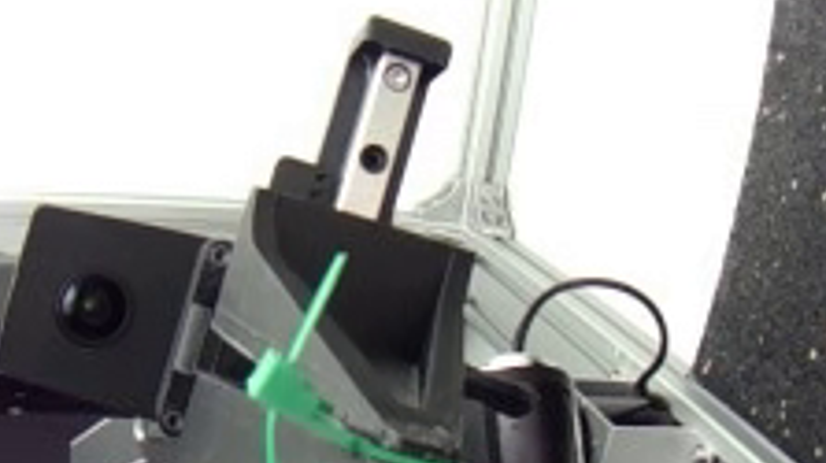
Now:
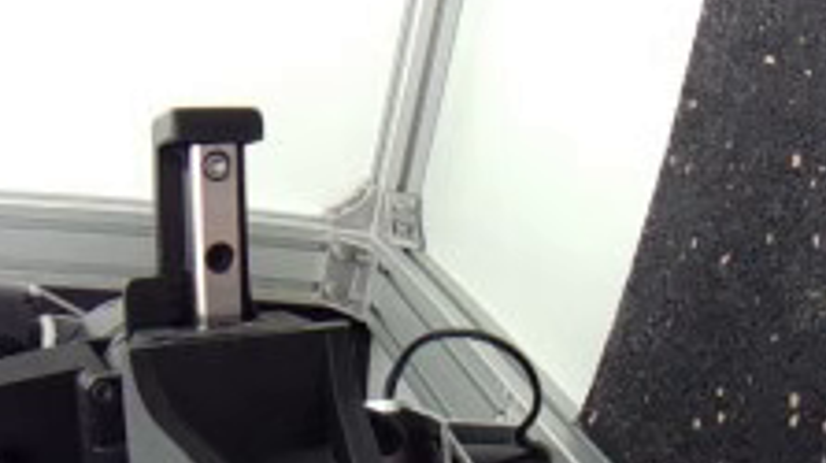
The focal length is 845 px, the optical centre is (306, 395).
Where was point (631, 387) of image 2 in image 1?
[743, 330]
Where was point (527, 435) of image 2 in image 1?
[646, 387]
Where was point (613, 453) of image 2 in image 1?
[730, 398]
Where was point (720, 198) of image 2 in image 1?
[816, 139]
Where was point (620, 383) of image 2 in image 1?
[732, 329]
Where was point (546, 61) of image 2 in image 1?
[628, 40]
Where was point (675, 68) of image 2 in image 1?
[762, 26]
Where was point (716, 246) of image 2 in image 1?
[816, 184]
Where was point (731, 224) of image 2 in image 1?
out of view
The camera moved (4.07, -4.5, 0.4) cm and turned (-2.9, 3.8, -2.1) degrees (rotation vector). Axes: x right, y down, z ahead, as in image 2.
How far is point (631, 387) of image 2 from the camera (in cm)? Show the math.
Same point in image 1: (743, 330)
Lens distortion: too large to triangulate
Depth by eye ≈ 43.7 cm
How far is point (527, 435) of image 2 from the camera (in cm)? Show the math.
Same point in image 1: (646, 387)
Lens distortion: too large to triangulate
Depth by eye ≈ 48.9 cm
